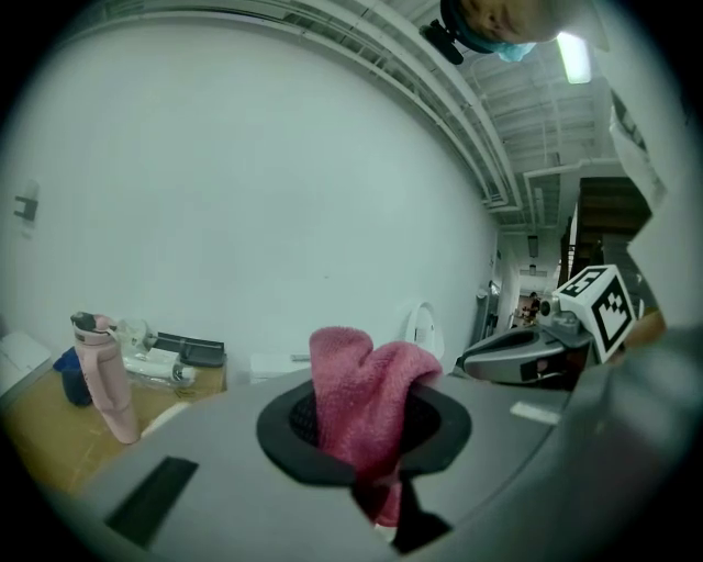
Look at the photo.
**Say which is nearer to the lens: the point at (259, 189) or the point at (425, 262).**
point at (259, 189)

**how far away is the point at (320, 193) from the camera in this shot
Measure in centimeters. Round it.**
73

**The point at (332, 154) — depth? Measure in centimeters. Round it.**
74

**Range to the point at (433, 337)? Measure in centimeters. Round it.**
115

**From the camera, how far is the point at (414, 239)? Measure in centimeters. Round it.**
109

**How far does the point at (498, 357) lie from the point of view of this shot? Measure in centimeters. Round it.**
12

